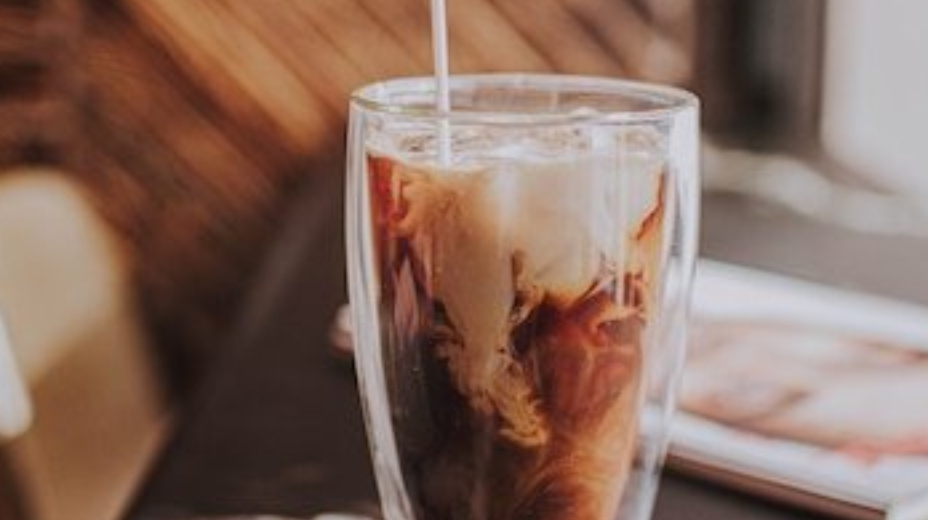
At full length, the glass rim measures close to 0.089 m.
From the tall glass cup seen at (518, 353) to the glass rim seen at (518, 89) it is 0.103 m.
